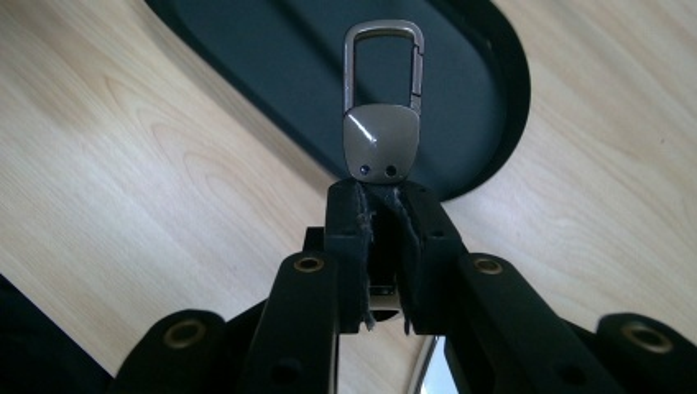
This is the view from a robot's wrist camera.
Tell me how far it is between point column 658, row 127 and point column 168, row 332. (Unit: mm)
343 millimeters
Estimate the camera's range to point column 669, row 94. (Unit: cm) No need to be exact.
27 centimeters
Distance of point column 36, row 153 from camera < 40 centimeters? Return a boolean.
True
